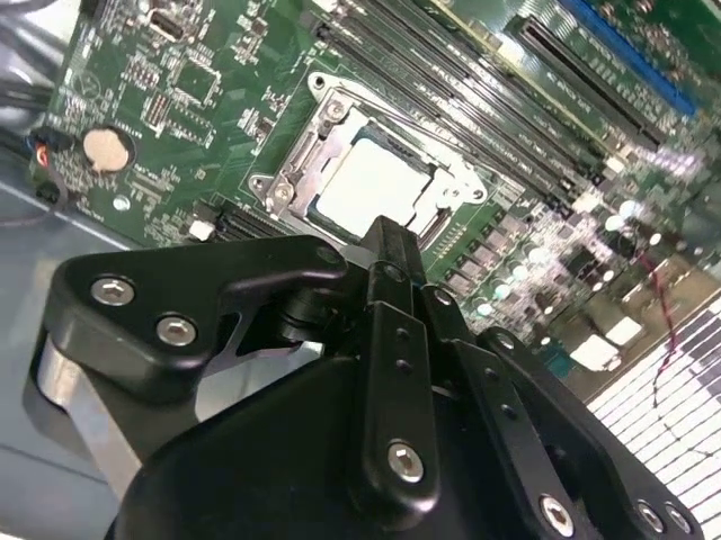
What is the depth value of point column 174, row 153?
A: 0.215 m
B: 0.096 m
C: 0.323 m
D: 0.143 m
A: 0.215 m
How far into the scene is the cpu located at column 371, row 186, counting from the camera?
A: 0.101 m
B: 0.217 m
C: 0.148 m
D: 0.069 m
B: 0.217 m
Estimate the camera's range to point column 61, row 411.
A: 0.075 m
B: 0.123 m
A: 0.075 m
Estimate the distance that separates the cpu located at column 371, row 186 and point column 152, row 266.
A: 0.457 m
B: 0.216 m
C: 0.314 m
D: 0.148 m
D: 0.148 m
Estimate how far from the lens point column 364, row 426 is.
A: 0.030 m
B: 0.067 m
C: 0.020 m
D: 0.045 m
B: 0.067 m
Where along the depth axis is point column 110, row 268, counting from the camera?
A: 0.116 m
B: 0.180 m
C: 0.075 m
C: 0.075 m
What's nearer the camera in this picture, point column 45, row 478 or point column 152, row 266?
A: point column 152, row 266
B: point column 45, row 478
A: point column 152, row 266
